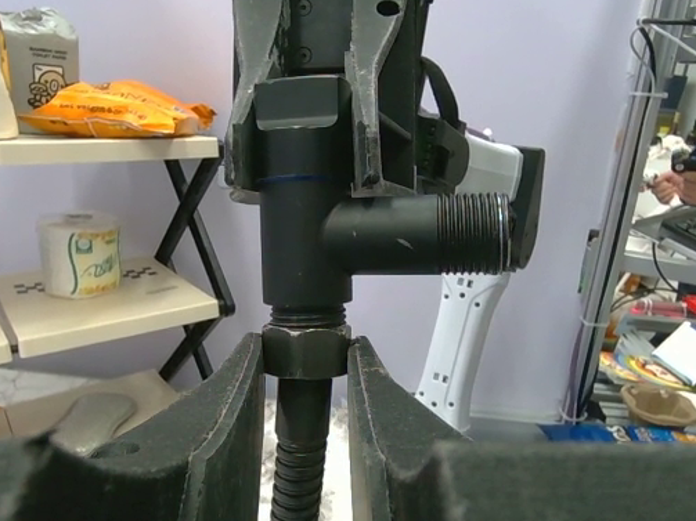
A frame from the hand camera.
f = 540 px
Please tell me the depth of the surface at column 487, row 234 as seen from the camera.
Roughly 12.4 centimeters.
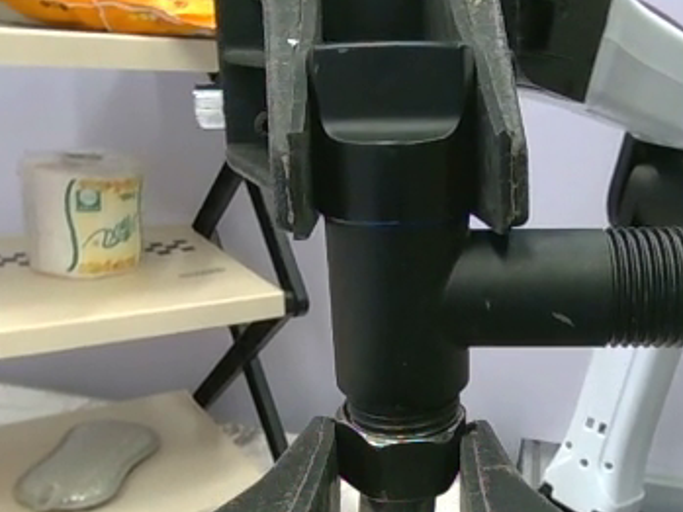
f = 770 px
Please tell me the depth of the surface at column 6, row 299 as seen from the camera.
Roughly 63.2 centimeters.
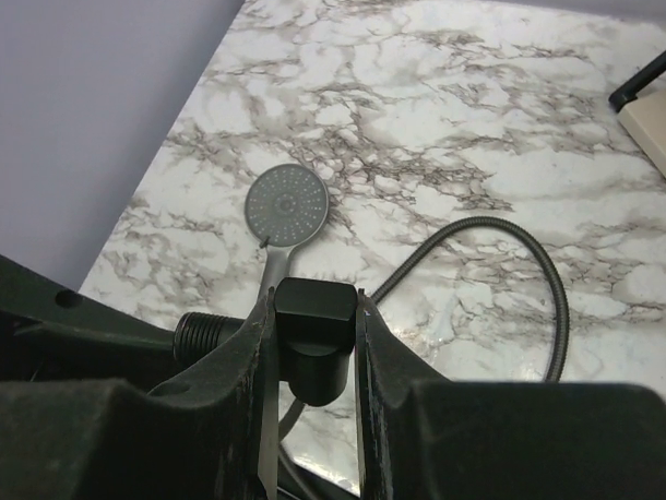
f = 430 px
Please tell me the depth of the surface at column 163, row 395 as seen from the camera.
Roughly 7.1 centimeters.
